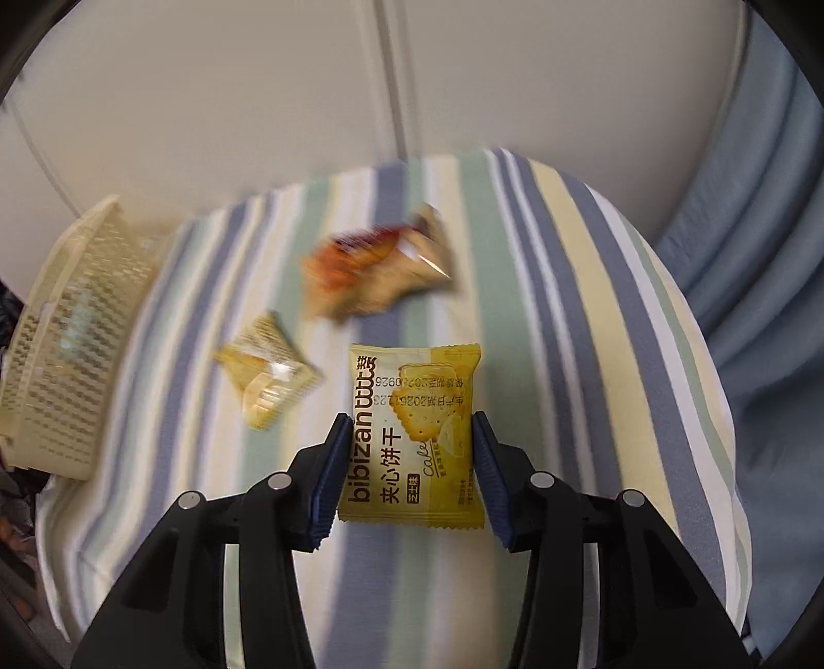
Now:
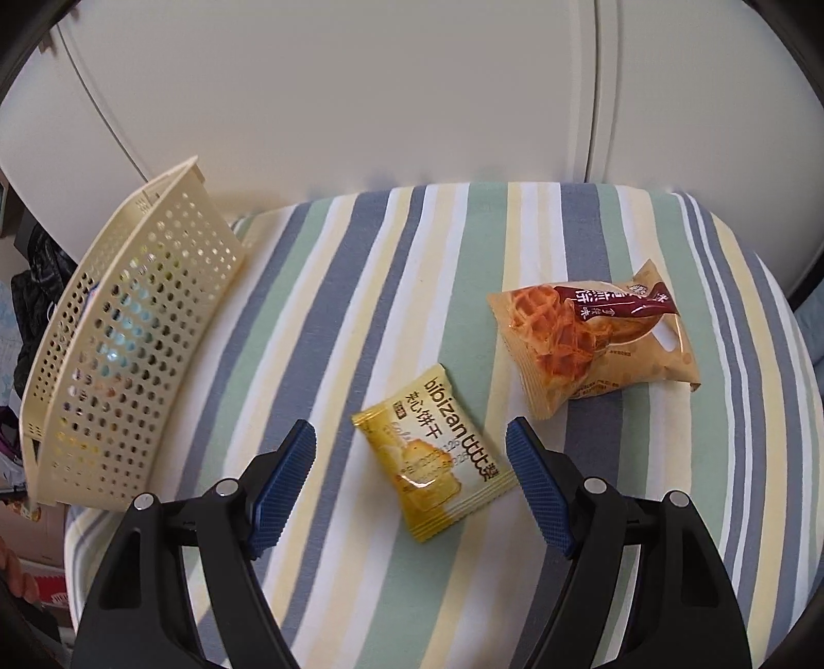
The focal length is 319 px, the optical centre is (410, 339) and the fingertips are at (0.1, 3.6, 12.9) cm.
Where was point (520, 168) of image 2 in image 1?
[342, 161]
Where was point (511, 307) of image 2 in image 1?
[310, 260]
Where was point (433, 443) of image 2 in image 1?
[256, 354]
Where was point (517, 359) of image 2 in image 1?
[311, 291]
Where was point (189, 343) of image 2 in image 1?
[119, 335]
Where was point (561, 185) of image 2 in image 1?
[375, 167]
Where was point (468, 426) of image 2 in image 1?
[281, 341]
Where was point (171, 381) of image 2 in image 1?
[108, 364]
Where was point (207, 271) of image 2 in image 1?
[128, 281]
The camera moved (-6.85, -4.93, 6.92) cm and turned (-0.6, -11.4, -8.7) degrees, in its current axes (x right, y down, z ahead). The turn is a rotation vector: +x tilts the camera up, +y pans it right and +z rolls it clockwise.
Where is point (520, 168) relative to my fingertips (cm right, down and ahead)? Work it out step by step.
Same point in image 1: (342, 161)
Lens distortion: too large to triangulate
Depth ≈ 21.0 cm
Right of the camera ≈ 8.5 cm
Down from the camera ≈ -13.3 cm
From the fingertips = (right, down, depth) - fingertips = (8.5, -13.3, 21.0) - (0.1, 3.6, 12.9) = (8.4, -16.9, 8.1) cm
Would the fingertips close on that exact spot? no
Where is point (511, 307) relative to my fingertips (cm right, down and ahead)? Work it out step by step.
Same point in image 1: (310, 260)
Lens distortion: too large to triangulate
Depth ≈ 15.1 cm
Right of the camera = (x - centre x) · depth / focal length = (511 - 410) · 15.1 / 319 = 4.8 cm
Down from the camera = (y - centre y) · depth / focal length = (307 - 339) · 15.1 / 319 = -1.5 cm
From the fingertips = (right, down, depth) - fingertips = (4.8, -1.5, 15.1) - (0.1, 3.6, 12.9) = (4.7, -5.1, 2.2) cm
Would the fingertips close on that exact spot? no
